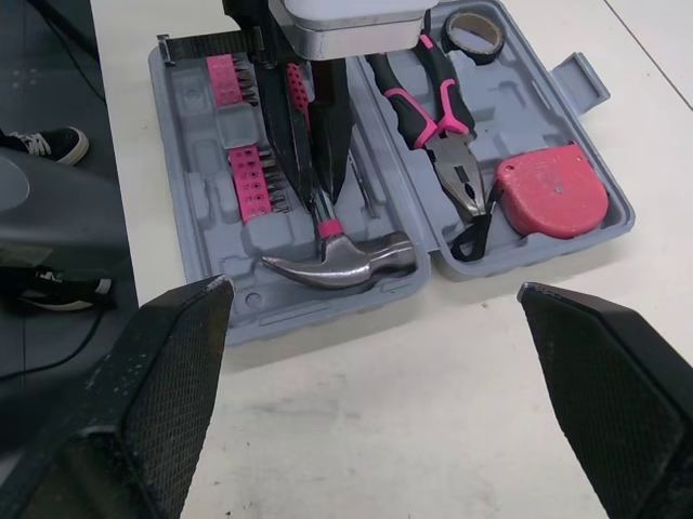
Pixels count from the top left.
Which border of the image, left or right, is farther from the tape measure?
left
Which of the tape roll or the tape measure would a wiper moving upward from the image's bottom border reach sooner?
the tape measure
